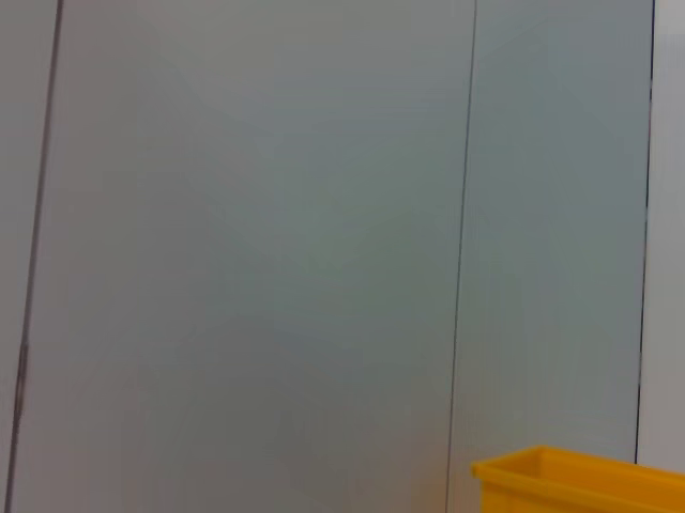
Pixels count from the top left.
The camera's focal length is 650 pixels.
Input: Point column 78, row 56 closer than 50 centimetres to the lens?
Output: yes
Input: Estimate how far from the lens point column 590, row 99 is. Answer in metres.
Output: 0.824 metres
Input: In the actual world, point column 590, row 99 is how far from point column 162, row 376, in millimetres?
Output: 643 millimetres
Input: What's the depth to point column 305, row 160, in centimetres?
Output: 52.1 centimetres
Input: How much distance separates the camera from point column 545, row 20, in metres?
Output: 0.755 metres
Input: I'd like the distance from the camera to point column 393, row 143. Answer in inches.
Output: 23.1 inches
